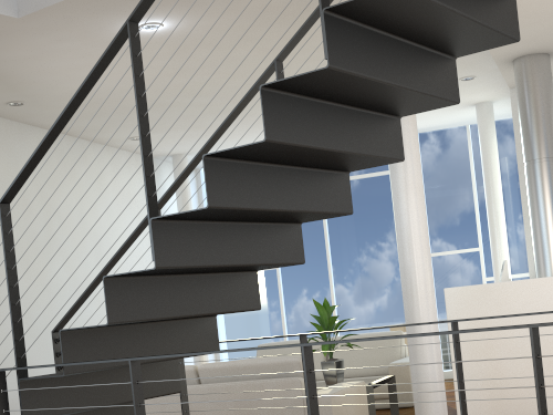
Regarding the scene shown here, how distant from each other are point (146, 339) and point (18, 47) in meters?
2.30

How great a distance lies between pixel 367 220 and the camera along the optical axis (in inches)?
387

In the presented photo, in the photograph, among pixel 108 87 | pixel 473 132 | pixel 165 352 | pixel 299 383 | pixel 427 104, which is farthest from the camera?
pixel 473 132

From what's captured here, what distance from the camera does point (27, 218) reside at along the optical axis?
282 inches

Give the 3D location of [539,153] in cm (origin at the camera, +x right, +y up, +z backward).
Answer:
(159, 32, -603)

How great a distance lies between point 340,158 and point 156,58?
274 cm

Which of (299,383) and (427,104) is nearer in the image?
(427,104)

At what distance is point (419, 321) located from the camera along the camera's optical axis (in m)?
4.44

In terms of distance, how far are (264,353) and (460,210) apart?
8.51 feet

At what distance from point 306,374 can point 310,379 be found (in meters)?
0.02

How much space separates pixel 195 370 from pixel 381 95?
2.67 meters

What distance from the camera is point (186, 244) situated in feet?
11.1

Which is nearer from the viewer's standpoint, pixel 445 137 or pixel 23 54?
pixel 23 54

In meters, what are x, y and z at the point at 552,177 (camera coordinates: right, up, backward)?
(1.66, 0.17, -6.01)

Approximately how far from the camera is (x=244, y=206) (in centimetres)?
329

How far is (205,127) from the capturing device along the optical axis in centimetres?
826

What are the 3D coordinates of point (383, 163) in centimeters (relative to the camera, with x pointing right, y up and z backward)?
(40, 16, -375)

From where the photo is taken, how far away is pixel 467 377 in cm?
505

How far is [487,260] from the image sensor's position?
372 inches

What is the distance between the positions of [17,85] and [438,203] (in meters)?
4.70

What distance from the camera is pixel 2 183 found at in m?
6.95

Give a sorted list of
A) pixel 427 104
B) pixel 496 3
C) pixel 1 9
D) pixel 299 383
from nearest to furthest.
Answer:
pixel 496 3
pixel 427 104
pixel 1 9
pixel 299 383

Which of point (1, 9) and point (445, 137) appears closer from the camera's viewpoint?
point (1, 9)
